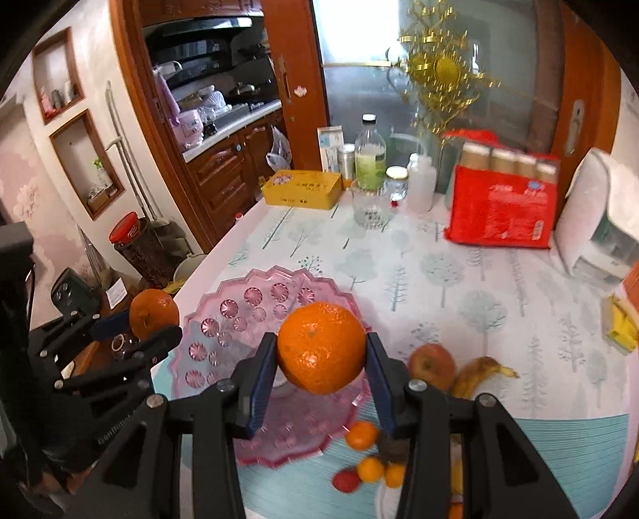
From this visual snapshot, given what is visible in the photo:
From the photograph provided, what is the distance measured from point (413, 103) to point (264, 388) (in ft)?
2.13

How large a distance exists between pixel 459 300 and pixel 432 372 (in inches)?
6.64

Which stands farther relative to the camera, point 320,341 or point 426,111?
point 426,111

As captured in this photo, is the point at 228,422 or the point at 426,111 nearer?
the point at 228,422

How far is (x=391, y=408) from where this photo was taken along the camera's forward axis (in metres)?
0.07

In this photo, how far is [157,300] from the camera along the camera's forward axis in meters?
0.15

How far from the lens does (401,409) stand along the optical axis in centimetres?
6.4

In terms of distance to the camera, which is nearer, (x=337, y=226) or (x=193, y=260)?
(x=337, y=226)

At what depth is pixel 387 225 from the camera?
503 mm

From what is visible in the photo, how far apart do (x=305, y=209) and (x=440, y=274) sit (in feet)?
1.12

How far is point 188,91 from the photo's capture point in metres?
1.23

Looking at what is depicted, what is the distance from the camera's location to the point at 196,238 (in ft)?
4.16

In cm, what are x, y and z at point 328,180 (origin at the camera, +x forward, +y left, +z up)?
(55.8, -1.9, 22.7)

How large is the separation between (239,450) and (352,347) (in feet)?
0.75

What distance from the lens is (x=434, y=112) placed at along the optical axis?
0.44m

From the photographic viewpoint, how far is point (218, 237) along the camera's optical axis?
4.431ft

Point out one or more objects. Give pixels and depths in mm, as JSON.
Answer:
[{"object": "apple", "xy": [432, 365], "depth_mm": 259}, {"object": "dish", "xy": [240, 311], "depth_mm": 365}, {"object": "banana", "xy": [481, 377], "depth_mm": 256}]

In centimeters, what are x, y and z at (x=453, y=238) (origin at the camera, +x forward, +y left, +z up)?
(43.6, -26.6, 7.4)
